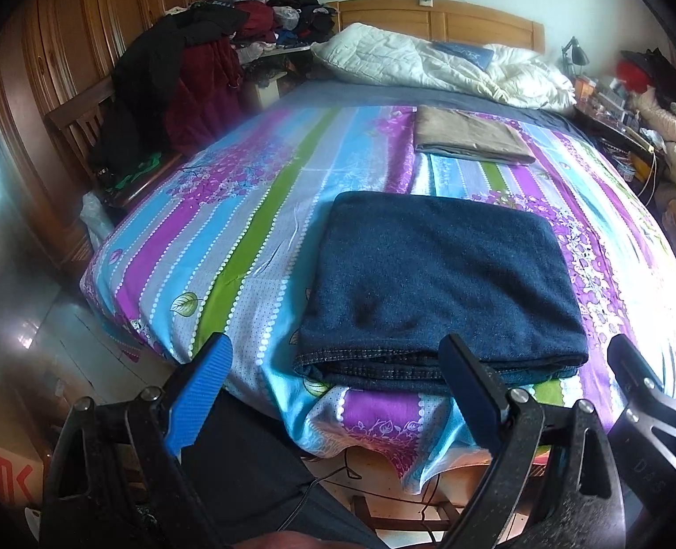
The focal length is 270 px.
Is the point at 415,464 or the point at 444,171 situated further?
the point at 444,171

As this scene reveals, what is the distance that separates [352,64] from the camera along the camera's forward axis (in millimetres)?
1034

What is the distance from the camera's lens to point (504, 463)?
0.046 metres

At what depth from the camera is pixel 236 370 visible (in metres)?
0.264

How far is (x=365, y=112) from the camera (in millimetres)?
745

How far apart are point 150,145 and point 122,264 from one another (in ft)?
2.842

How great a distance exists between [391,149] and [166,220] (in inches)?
19.69

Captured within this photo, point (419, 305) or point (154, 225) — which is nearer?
point (419, 305)

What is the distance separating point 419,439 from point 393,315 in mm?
128

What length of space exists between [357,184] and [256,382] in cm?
36.8

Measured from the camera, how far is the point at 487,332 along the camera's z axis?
0.746ft

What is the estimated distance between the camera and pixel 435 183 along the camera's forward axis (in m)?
0.449

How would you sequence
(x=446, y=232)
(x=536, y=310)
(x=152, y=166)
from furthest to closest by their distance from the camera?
(x=152, y=166) > (x=446, y=232) > (x=536, y=310)

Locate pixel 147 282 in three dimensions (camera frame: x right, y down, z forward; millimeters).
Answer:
(-299, 14, 351)

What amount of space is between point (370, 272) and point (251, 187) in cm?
33.4

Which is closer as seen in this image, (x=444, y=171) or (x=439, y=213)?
(x=439, y=213)

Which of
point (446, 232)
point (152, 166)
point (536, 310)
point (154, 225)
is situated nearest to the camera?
point (536, 310)

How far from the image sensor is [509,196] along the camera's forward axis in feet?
1.380

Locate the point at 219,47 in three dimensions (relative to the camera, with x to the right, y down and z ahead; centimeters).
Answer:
(-53.2, -102.7, 81.4)

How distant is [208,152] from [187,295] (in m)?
0.553

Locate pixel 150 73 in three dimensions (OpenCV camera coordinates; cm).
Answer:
(-71.1, -76.4, 62.7)

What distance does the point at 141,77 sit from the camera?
639mm

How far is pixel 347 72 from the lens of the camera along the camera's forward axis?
3.460 feet
